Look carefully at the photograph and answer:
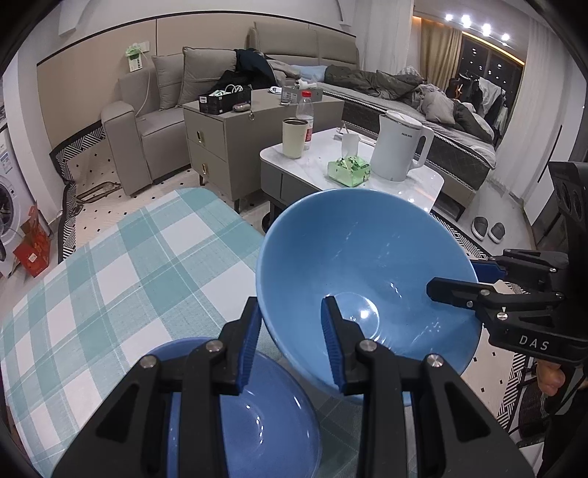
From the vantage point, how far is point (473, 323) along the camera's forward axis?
117mm

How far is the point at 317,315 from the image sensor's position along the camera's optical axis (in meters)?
0.18

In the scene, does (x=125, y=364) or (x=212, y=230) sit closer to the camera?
(x=125, y=364)

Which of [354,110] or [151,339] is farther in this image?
[354,110]

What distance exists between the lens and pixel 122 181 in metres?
0.98

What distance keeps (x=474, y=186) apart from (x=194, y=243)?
4.880ft

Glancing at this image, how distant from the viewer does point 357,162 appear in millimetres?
643

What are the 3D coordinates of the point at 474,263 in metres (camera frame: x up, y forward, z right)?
(-0.016, 0.143, 0.153)

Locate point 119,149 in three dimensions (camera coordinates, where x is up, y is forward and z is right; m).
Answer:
(0.503, 0.859, -0.916)

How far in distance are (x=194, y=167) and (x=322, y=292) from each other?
3.726 ft

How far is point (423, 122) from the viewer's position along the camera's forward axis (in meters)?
1.10

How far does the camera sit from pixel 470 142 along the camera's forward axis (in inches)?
37.67

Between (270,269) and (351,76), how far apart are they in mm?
2242

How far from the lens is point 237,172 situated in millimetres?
847

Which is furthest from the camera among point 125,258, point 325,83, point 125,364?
point 325,83

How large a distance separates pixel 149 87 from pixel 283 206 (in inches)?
59.10

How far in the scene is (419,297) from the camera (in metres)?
0.18

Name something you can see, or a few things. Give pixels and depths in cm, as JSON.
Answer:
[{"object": "checked tablecloth", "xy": [110, 264], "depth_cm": 29.8}, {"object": "blue bowl", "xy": [368, 264], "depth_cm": 20.4}]
